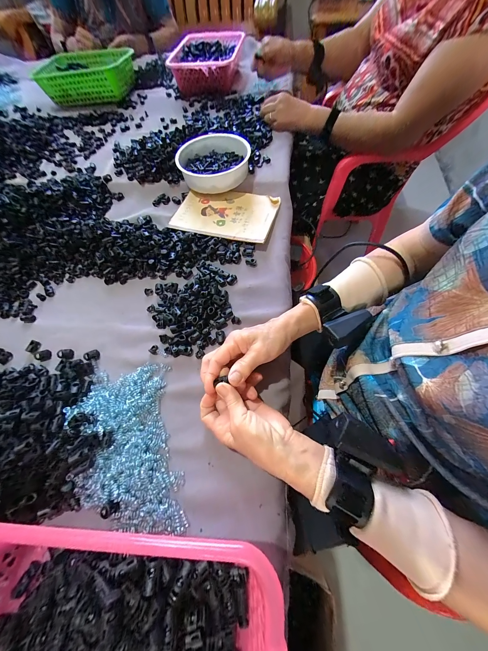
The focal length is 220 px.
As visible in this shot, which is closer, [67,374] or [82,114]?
[67,374]

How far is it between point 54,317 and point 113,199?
0.324 meters

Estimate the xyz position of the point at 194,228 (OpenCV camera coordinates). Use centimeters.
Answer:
(-10.3, -20.1, 45.1)

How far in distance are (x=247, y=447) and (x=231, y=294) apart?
0.238m

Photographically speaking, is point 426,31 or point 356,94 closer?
point 426,31

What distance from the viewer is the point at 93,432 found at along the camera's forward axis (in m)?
0.277

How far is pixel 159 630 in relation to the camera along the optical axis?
0.185m

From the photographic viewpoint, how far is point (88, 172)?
539 mm

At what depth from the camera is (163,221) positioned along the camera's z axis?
0.483 metres

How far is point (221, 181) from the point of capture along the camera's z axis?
1.508 ft

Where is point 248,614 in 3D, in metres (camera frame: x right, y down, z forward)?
(0.005, 0.276, 0.208)

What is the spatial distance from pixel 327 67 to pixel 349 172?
391mm

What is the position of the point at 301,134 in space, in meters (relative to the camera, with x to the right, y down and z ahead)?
(0.165, -0.545, 0.623)

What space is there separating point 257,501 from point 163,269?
1.265 ft

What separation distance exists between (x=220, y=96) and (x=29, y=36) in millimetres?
1983

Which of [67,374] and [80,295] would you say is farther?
[80,295]

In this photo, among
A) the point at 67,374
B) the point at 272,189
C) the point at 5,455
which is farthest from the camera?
the point at 272,189

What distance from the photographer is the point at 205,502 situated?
10.01 inches

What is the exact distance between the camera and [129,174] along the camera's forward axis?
0.521m

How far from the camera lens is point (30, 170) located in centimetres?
55.9

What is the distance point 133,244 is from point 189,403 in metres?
0.314

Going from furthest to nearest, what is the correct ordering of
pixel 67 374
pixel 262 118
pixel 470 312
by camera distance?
pixel 262 118 → pixel 67 374 → pixel 470 312

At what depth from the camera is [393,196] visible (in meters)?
0.714
